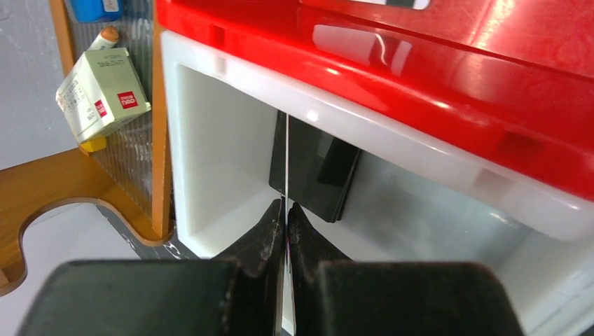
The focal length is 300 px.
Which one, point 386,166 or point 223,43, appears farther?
point 386,166

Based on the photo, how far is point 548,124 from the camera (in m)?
0.065

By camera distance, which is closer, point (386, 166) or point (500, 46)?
point (500, 46)

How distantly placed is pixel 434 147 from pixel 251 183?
5.66 inches

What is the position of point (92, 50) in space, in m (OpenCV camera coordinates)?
(-0.169, -0.103, 0.255)

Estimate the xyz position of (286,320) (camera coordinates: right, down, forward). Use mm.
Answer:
(-2, 73, 147)

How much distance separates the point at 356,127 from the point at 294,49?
1.13 inches

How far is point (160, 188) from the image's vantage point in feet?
0.991

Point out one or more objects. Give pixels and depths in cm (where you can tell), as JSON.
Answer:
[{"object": "white plastic bin", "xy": [209, 147], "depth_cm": 15.3}, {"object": "dark card", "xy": [316, 174], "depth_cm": 18.5}, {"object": "thin white card", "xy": [287, 161]}]

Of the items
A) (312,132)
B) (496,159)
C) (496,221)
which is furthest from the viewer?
(312,132)

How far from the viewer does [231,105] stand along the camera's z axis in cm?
15.2

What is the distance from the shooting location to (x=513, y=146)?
64 mm

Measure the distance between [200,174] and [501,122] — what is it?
131mm

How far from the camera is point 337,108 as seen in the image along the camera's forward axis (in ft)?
0.275

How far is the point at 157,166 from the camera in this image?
28.8cm

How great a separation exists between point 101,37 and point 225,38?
0.209 meters

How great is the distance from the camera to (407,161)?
7.8 centimetres

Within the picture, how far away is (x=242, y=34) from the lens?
0.094 metres
